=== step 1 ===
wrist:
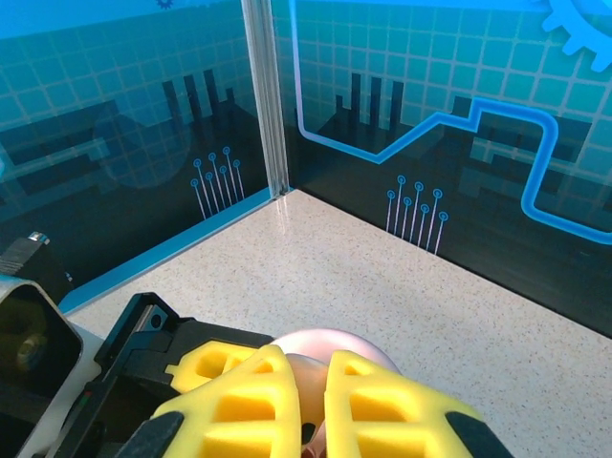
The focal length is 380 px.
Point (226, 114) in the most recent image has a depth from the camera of 78.5 cm.
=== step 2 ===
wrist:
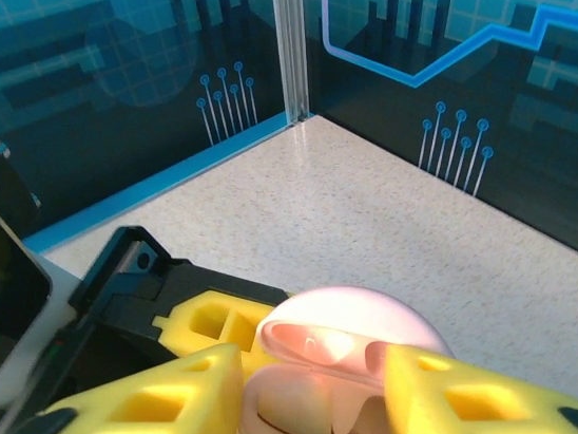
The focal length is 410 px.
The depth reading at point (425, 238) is 60.6 cm.
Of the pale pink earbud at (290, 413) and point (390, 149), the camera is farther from point (390, 149).
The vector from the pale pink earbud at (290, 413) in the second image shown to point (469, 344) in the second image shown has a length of 45.3 cm.
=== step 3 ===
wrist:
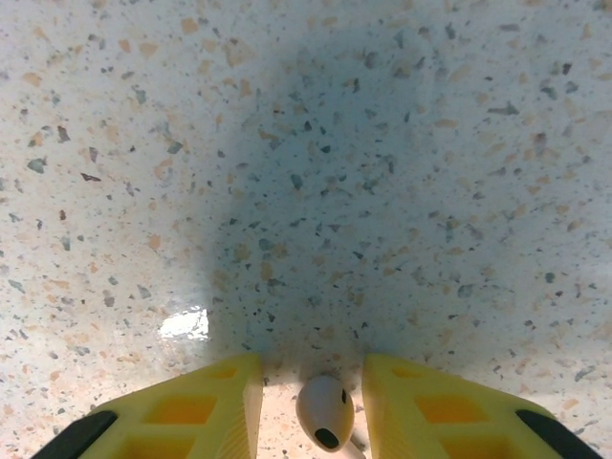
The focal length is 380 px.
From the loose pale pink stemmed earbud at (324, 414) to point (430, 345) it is 2.9 cm.
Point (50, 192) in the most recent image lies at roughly 8.3 cm from the camera.
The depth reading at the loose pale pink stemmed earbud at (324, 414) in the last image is 8.3 cm.
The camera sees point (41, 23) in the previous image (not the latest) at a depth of 56.2 cm.
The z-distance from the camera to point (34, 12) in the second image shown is 55.0 cm.
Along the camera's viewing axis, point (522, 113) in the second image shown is 53.2 cm out.
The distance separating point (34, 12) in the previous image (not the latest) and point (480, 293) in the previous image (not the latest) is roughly 69.3 cm.
